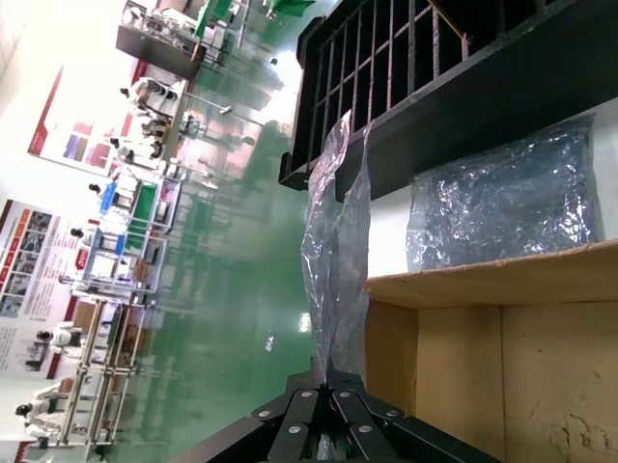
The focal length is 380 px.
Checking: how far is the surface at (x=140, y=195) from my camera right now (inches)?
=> Somewhere near 250.5 inches.
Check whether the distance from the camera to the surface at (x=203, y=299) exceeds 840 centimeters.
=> No.
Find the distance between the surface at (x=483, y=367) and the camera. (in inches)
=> About 16.7 inches from the camera.
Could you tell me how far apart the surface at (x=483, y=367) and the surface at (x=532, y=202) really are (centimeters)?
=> That's roughly 19.2 centimeters.
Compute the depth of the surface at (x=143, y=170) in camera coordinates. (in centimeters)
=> 663.4 centimeters or so.
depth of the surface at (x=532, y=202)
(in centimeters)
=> Around 41.2 centimeters.
